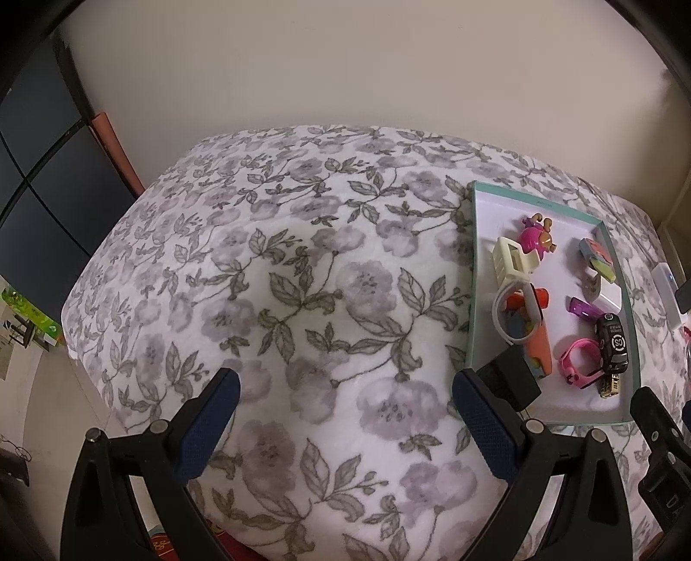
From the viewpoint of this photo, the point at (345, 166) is 0.409 metres away.
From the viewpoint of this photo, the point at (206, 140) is 0.646 metres away.
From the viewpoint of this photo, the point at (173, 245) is 0.379 metres away.
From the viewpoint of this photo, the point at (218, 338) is 0.273 metres away.
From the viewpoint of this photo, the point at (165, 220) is 0.430 metres away.
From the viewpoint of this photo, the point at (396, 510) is 0.164 metres away.
